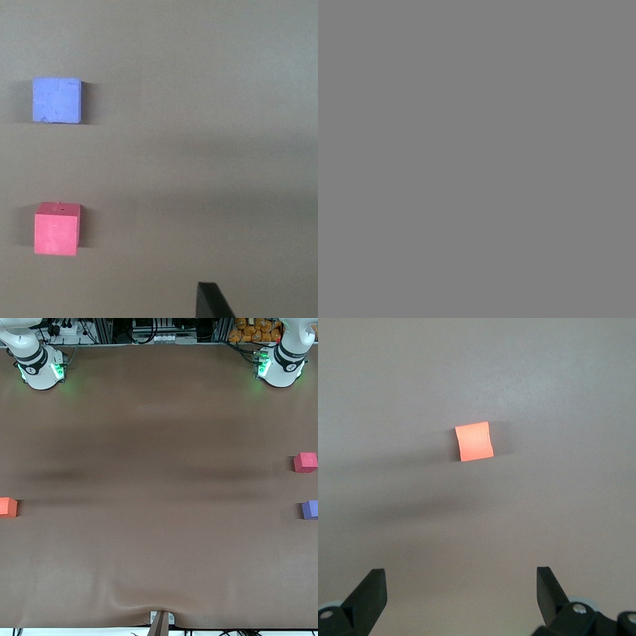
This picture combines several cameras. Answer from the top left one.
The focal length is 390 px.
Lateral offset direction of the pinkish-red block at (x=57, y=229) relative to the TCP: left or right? The answer is left.
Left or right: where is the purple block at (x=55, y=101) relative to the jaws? It's left for the purple block at (x=55, y=101).
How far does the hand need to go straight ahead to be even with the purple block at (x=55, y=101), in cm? 35.9 centimetres from the fingertips.
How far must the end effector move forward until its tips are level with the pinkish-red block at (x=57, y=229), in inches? 14.6 inches.
